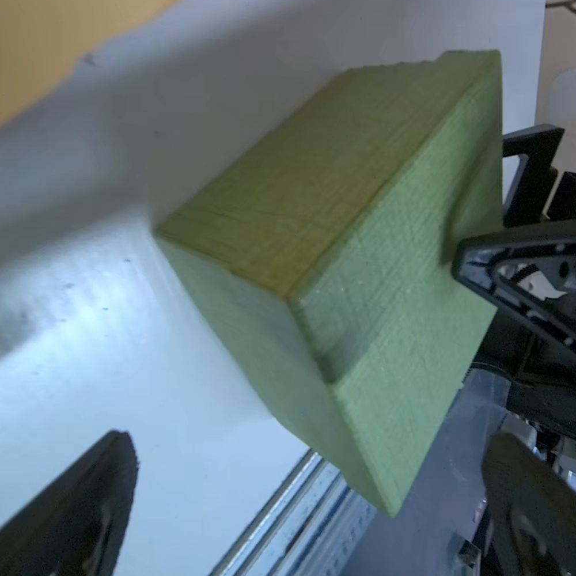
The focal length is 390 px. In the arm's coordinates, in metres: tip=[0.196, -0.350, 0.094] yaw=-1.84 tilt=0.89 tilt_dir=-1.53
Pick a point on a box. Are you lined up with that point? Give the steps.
Box: pixel (358, 249)
Where the gripper would land if it went straight down: (145, 348)
Gap right in the picture ≈ 0.033 m
Gap up in the picture ≈ 0.041 m
Picture right, in the arm's axes = (cos(yaw), sin(yaw)) = (cos(-1.84), sin(-1.84)) = (-0.266, -0.964)
Picture up, in the arm's axes = (-sin(yaw), cos(yaw)) = (0.964, -0.266)
Move = gap right * picture right + gap up * picture up = 0.033 * (-0.266, -0.964) + 0.041 * (0.964, -0.266) = (0.031, -0.043) m
New position = tip + move = (0.196, -0.350) + (0.031, -0.043) = (0.227, -0.393) m
Length of the move = sqrt(0.031^2 + (-0.043)^2) = 0.053 m
Lined up (within 0.02 m)? 0.053 >= 0.02, so no
